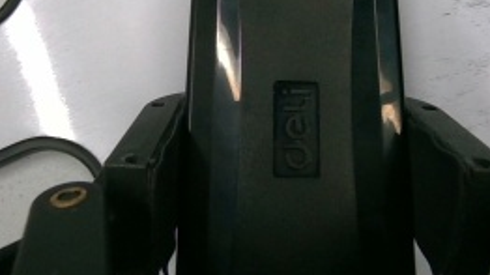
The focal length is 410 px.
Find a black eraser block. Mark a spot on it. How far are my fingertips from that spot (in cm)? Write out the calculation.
Where the fingertips would meet: pixel (278, 117), depth ≈ 11.2 cm
Black eraser block: pixel (290, 85), depth ≈ 7.9 cm
Ahead = object depth - fingertip depth = 7.9 - 11.2 = -3.3 cm
Right of the fingertips ≈ 0.0 cm
Down from the fingertips ≈ -0.8 cm
Straight-line distance = sqrt(ahead^2 + right^2 + down^2) = sqrt((-3.3)^2 + 0.0^2 + (-0.8)^2) = 3.4 cm
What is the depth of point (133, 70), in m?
0.12
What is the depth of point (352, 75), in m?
0.08
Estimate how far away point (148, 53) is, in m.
0.12
